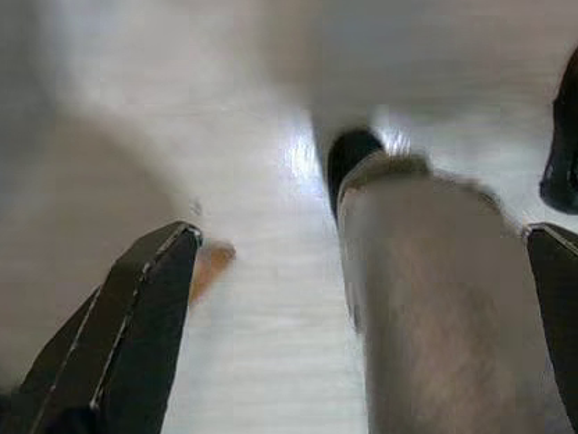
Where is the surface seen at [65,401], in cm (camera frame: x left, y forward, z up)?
(2.6, 7.0, -2.1)

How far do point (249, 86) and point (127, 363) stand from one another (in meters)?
0.54

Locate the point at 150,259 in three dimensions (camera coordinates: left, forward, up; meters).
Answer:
(0.021, 0.090, -0.006)

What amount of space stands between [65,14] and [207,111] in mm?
180

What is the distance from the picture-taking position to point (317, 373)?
0.70m

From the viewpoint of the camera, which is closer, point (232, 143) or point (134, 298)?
point (134, 298)

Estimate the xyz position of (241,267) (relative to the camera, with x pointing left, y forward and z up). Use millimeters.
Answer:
(54, 667, -57)

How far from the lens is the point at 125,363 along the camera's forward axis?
0.254 feet

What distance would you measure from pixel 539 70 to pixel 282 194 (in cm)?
30.2

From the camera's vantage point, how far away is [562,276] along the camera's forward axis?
0.317 ft

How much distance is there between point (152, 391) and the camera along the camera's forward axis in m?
0.09

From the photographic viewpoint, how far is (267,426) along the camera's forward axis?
0.73 meters

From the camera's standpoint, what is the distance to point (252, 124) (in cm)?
60.1

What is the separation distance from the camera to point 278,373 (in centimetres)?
70.2

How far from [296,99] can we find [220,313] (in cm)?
26.9

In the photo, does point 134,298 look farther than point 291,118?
No

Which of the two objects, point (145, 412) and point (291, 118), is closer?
point (145, 412)

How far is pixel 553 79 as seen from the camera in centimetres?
56.8

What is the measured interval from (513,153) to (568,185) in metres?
0.08

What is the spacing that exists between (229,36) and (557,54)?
0.34 m

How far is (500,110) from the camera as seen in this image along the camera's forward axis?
58.2 centimetres
